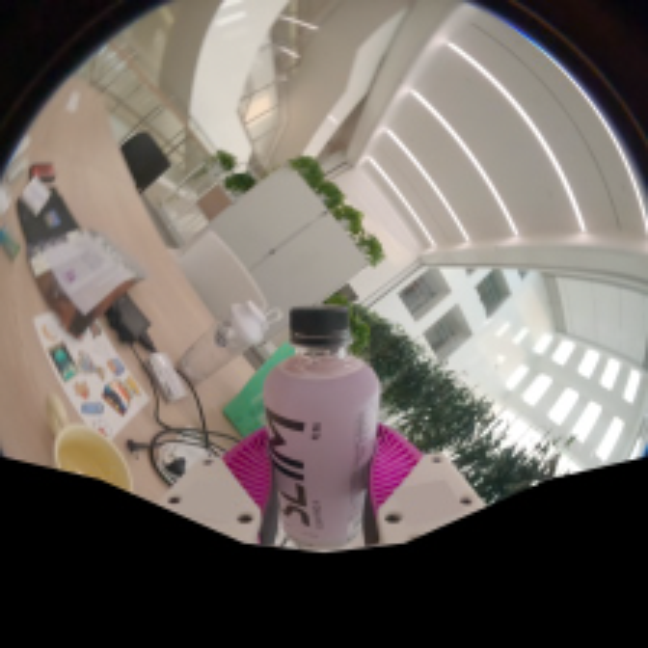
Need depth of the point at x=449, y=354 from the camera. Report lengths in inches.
Roughly 284.6 inches from the viewpoint.

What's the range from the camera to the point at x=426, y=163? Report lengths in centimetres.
524.7 centimetres or so.

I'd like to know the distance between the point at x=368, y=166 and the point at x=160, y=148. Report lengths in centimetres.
It comes to 820.7 centimetres.

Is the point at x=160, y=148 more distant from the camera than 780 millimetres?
yep

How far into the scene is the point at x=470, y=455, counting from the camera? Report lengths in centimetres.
The point at x=470, y=455 sits about 207.9 centimetres away.

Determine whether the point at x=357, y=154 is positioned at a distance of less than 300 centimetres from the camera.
nope

